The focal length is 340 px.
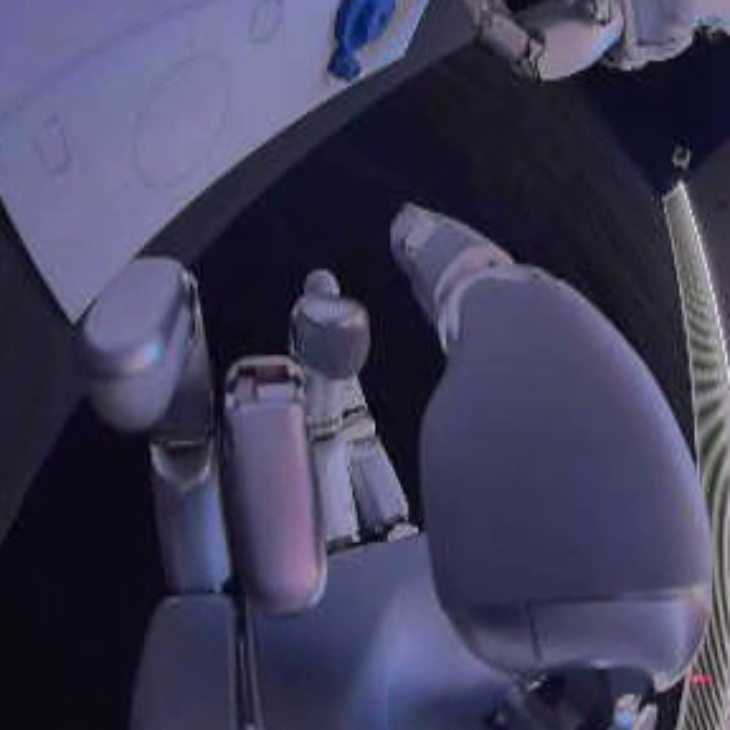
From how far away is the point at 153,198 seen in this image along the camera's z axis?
16.2cm

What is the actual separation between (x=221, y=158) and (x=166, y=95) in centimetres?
7.3

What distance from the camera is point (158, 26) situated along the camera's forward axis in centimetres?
9.7

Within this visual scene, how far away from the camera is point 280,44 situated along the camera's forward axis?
0.547 ft

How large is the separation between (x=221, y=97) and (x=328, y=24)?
9.0 centimetres

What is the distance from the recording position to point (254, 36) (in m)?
0.146

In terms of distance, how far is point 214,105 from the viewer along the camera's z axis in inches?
6.24

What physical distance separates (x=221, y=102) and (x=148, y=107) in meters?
0.051

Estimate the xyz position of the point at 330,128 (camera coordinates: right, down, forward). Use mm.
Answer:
(-45, -215, 352)

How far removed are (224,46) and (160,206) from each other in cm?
8.0

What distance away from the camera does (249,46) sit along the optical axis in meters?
0.149

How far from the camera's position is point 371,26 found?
0.661 ft

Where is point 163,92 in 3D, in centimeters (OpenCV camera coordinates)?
(-9.6, -9.6, 12.3)

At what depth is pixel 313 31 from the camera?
18.2 cm

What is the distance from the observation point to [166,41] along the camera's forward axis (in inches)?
4.14

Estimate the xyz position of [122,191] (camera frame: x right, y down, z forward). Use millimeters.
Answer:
(-122, -65, 138)
